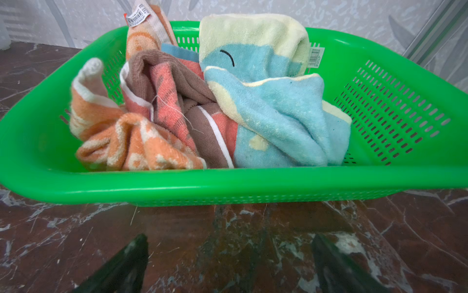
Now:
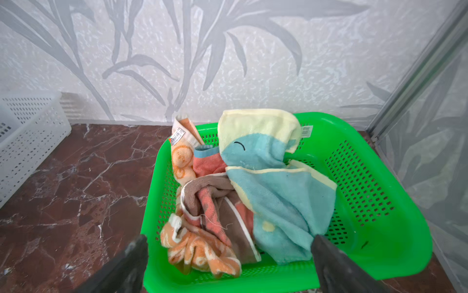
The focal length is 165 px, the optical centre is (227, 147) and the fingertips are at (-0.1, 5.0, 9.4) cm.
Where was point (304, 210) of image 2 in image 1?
[314, 120]
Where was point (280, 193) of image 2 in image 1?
[279, 104]
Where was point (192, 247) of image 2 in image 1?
[121, 125]
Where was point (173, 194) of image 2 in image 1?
[120, 98]
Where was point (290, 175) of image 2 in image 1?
[296, 82]
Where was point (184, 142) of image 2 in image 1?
[149, 29]
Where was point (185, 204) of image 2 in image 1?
[127, 79]
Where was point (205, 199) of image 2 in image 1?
[160, 71]
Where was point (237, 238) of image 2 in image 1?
[208, 156]
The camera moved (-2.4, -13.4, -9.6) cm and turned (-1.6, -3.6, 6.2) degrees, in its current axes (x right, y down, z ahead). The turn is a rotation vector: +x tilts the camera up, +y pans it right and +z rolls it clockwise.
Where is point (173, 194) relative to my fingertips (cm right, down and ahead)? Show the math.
Same point in image 1: (120, 98)
Lens distortion: small
Without the rotation = (120, 98) rotated by (1.6, 3.6, -6.2) degrees = (129, 106)
Parallax in y = 106 − 194 = -88 px
Pixels from centre = 106 − 147 = -41 px
Depth = (focal length × move down − pixels from centre × move ahead) / parallax = (165 × (-13.4) − (-41) × (-9.6)) / (-88) = (-2211 − 393.6) / (-88) = -2604.6 / (-88) = 29.6 cm
Right of the camera ≈ -9.6 cm
Down from the camera ≈ 7.9 cm
Offset = (right, down, depth) − fingertips = (-9.6, 7.9, 29.6) − (-0.1, 5.0, 9.4) = (-9.5, 2.9, 20.2) cm
If I closed now, would that point be between the fingertips? no
